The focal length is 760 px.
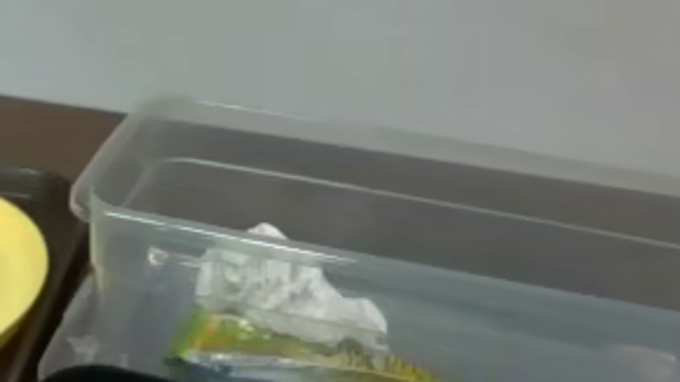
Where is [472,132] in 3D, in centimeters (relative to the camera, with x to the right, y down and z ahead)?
(9.9, -4.4, 61.1)

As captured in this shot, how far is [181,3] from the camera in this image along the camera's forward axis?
0.57 m

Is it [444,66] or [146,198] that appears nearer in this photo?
[146,198]

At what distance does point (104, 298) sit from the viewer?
1.142ft

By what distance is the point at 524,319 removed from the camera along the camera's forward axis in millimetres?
396

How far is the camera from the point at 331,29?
575 mm

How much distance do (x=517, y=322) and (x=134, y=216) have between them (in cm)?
20.0

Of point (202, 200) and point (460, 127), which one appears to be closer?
point (202, 200)

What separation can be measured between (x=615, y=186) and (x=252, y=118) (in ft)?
0.58

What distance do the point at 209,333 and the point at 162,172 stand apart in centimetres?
8.2

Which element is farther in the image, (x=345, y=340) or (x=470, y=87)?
(x=470, y=87)

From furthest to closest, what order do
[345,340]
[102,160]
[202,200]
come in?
[202,200] → [345,340] → [102,160]

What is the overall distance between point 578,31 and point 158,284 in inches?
14.78

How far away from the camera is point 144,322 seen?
1.149 ft

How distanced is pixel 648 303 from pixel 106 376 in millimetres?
276

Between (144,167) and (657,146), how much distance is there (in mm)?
421

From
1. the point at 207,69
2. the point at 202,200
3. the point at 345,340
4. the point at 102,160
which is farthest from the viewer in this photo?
the point at 207,69

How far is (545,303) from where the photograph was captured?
1.280 ft

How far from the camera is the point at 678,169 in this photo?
2.054 feet

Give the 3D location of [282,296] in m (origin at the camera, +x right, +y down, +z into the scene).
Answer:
(-0.027, 0.048, 0.345)

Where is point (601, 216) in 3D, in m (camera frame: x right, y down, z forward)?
(0.125, 0.013, 0.393)

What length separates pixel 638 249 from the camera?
396 millimetres

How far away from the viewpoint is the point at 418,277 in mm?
351
